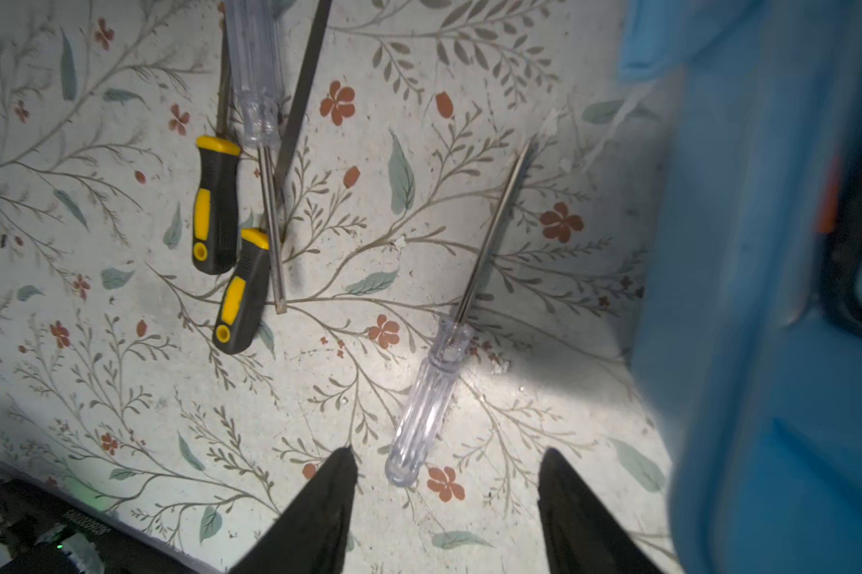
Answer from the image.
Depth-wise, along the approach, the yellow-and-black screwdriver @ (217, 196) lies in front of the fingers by 9.4cm.
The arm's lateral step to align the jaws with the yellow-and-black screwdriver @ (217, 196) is 10.6cm left.
